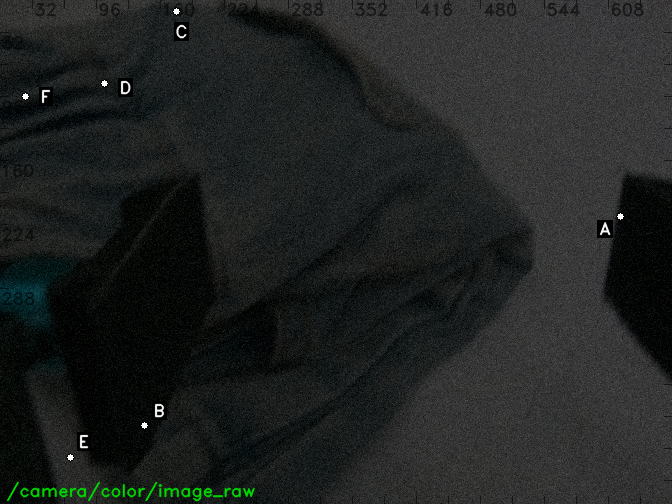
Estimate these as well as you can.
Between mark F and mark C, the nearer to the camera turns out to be mark F.
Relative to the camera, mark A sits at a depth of 11 cm.
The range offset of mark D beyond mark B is 9 cm.
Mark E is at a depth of 17 cm.
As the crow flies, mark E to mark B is 10 cm.
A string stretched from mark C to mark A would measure 17 cm.
